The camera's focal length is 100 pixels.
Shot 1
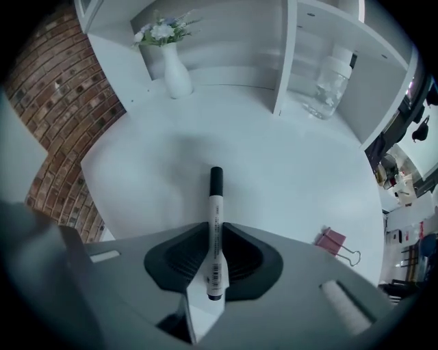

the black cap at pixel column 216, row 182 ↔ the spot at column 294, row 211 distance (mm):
104
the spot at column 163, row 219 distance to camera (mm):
121
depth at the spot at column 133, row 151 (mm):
205
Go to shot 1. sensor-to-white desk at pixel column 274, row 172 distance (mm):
137
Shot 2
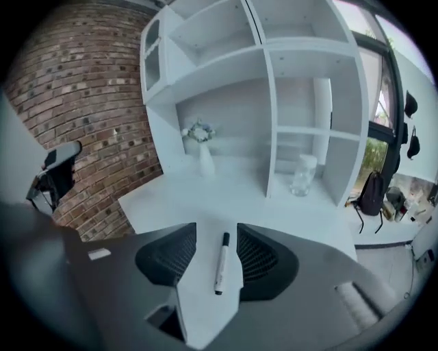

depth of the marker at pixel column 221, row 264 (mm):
187
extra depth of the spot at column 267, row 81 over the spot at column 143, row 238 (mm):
329
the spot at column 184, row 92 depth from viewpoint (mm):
491
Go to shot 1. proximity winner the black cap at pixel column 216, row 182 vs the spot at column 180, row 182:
black cap at pixel column 216, row 182
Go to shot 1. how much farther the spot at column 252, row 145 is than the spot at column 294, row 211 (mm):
60
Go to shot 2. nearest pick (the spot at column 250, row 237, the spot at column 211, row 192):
spot at column 250, row 237
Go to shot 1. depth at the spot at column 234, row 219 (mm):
113
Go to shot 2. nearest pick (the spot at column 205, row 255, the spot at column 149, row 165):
spot at column 205, row 255
